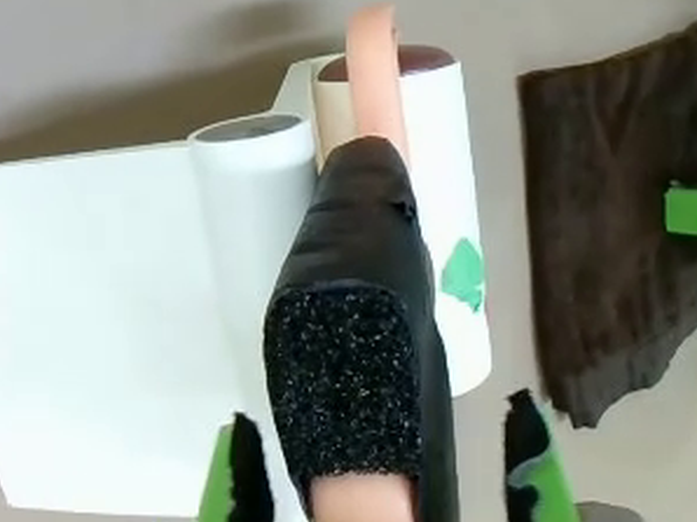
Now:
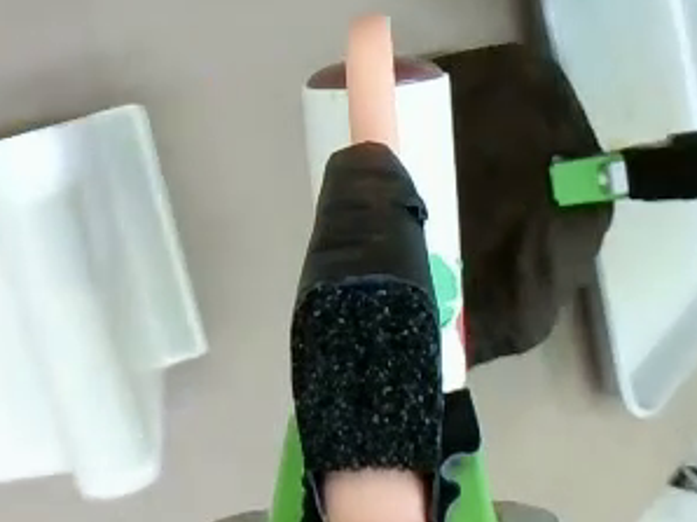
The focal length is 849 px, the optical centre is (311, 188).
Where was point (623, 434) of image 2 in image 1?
out of view
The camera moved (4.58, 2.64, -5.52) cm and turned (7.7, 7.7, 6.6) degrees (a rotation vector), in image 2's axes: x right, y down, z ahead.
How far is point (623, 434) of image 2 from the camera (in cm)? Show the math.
Same point in image 1: out of view, so can't triangulate
Depth ~ 63.4 cm
